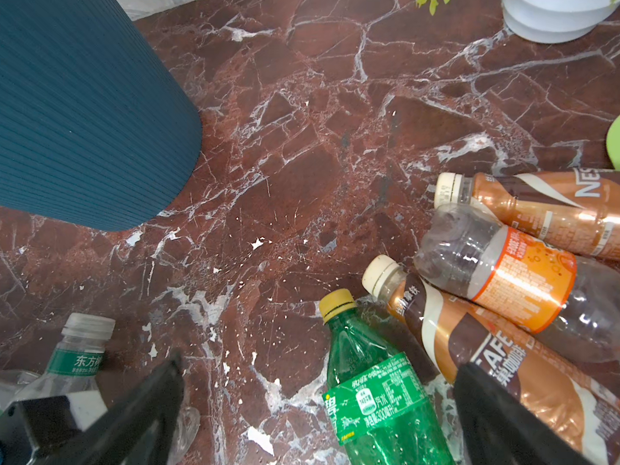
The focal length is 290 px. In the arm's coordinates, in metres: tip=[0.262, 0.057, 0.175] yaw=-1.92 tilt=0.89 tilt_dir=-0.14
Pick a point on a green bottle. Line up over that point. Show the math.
Green bottle: at (381, 395)
Where the gripper would land: (361, 354)
Gap right in the image: about 0.013 m
Gap up in the image: about -0.023 m
Image right, in the arm's axes = (cos(yaw), sin(yaw)) = (cos(-1.92), sin(-1.92)) = (-0.342, -0.940)
Image up, in the arm's axes = (-sin(yaw), cos(yaw)) = (0.940, -0.342)
Move = gap right * image right + gap up * image up = 0.013 * (-0.342, -0.940) + (-0.023) * (0.940, -0.342) = (-0.026, -0.004) m
Goal = tip + move = (0.262, 0.057) + (-0.026, -0.004) = (0.236, 0.053) m
Length of the move = sqrt((-0.026)^2 + (-0.004)^2) = 0.026 m
Lined up before moving (within 0.02 m)? 0.026 >= 0.02, so no
